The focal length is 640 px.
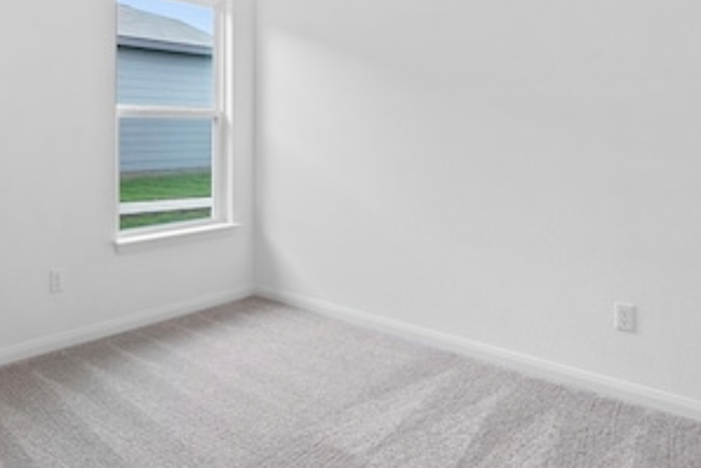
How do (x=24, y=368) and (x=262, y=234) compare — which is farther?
(x=262, y=234)

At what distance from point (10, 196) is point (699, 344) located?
3093 millimetres

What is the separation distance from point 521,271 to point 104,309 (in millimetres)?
2185

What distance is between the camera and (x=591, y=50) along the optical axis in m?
3.08

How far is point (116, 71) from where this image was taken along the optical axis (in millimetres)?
3356

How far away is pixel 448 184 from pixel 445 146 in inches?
7.9

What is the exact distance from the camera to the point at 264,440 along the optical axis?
2572 mm

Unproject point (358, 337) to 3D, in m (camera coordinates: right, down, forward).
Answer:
(0.01, 0.55, 3.80)

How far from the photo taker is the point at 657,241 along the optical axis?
121 inches

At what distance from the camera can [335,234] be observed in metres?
4.05

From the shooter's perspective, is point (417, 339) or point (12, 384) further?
point (417, 339)

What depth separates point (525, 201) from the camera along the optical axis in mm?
3361

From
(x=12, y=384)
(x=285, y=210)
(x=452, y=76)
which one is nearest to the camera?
(x=12, y=384)

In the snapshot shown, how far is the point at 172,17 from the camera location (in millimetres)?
3785

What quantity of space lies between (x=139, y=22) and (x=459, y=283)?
2.35m

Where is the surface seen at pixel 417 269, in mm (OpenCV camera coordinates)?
(333, 167, 3756)

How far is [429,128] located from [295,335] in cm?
138

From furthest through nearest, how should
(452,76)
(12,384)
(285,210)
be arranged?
(285,210) → (452,76) → (12,384)

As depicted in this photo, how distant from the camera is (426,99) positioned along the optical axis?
3.58 m

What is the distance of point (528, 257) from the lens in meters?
3.39

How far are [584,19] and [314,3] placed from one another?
1.59 meters

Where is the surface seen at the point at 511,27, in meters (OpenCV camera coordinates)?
(0.77, -1.04, 3.26)
